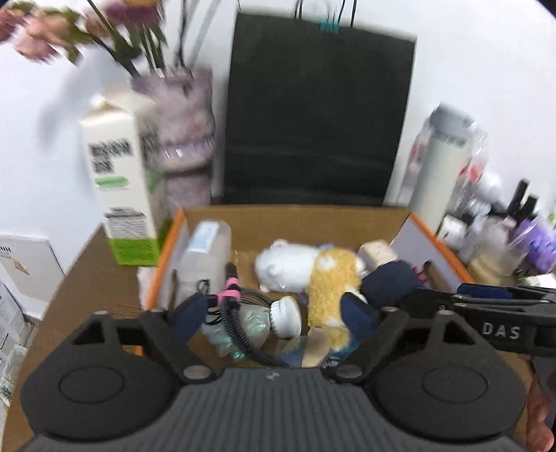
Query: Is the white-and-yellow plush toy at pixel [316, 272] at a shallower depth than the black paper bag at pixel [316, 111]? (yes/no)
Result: Yes.
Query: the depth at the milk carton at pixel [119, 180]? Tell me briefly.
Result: Approximately 24.1 centimetres.
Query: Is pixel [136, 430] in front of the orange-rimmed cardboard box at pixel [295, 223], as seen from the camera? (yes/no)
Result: Yes.
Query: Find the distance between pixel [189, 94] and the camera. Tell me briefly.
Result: Maybe 29.5 centimetres.
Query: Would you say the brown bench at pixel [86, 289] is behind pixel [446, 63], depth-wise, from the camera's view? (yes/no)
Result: No.
